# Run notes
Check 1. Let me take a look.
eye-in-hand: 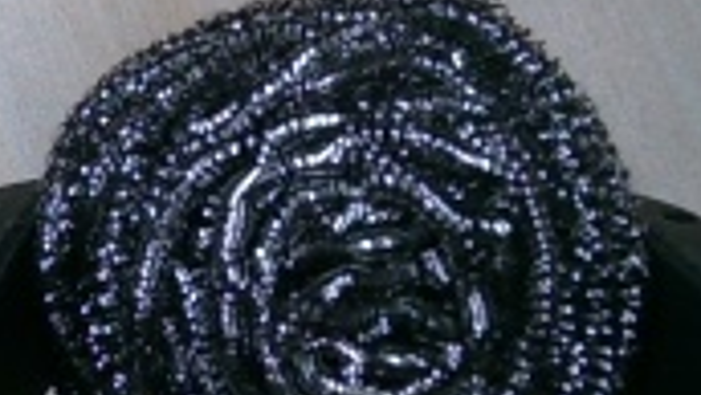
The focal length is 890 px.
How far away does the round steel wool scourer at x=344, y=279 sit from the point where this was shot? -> roughly 6.8 cm
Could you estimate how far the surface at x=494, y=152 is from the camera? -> roughly 6.9 cm
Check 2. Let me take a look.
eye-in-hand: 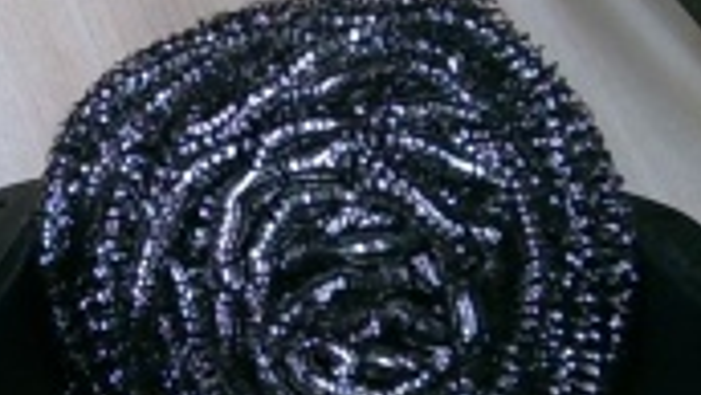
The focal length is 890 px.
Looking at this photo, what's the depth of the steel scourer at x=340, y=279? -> roughly 6.5 cm
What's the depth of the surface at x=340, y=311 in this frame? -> roughly 6.5 cm
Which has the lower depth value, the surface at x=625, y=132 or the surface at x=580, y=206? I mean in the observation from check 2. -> the surface at x=580, y=206
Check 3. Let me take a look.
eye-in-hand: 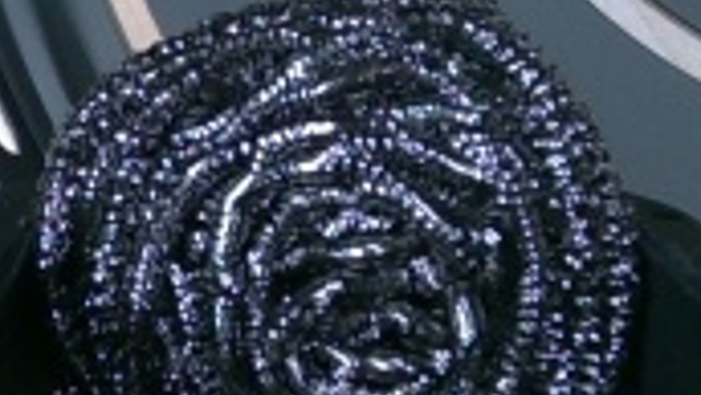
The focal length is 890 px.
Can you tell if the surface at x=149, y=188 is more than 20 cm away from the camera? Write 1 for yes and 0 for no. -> 0
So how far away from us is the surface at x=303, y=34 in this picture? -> roughly 6.8 cm
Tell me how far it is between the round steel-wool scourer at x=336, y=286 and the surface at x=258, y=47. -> roughly 1.9 cm
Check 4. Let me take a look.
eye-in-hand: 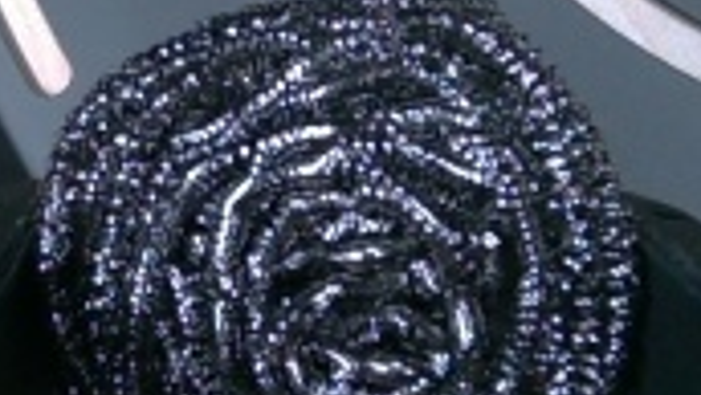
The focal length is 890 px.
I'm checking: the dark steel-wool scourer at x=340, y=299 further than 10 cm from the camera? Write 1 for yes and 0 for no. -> 0
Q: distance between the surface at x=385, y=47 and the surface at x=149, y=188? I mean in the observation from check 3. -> roughly 2.1 cm
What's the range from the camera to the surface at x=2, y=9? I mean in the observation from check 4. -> roughly 15.0 cm
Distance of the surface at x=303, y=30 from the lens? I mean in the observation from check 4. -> roughly 6.9 cm
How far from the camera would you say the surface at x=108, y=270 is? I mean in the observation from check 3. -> roughly 6.9 cm
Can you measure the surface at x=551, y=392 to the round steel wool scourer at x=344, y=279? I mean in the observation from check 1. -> roughly 1.9 cm
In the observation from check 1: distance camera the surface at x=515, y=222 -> roughly 7.0 cm
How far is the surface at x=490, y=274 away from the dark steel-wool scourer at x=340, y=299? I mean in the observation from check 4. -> roughly 1.1 cm
